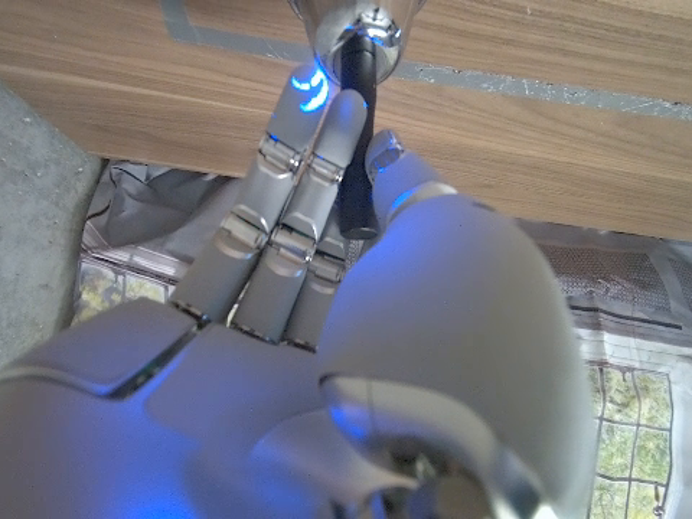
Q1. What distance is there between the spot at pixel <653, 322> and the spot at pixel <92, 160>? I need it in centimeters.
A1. 89.5 centimetres.

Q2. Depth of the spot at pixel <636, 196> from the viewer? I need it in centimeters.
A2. 46.4 centimetres.

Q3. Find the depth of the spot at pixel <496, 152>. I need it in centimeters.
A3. 38.9 centimetres.

